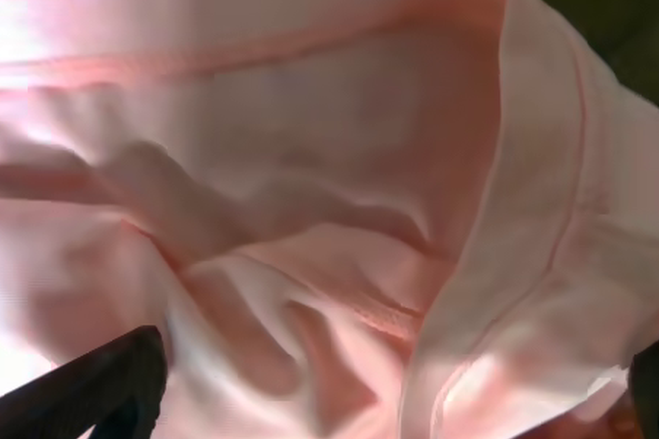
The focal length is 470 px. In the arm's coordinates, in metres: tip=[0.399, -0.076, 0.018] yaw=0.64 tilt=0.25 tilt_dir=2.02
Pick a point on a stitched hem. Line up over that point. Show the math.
Stitched hem: pixel (547, 226)
Spot straight below the gripper: (394, 346)
Error right in the picture ≈ 0.029 m
Error up in the picture ≈ 0.029 m
Picture right, in the arm's axes = (cos(yaw), sin(yaw)) = (cos(0.64), sin(0.64)) = (0.802, 0.597)
Picture up, in the arm's axes = (-sin(yaw), cos(yaw)) = (-0.597, 0.802)
Move = error right × picture right + error up × picture up = 0.029 × (0.802, 0.597) + 0.029 × (-0.597, 0.802) = (0.006, 0.041) m
Target = tip + move = (0.399, -0.076) + (0.006, 0.041) = (0.405, -0.035) m
Distance to move = √(0.006² + 0.041²) = 0.041 m
Already lined up (within 0.02 m)? 0.041 ≥ 0.02, so no
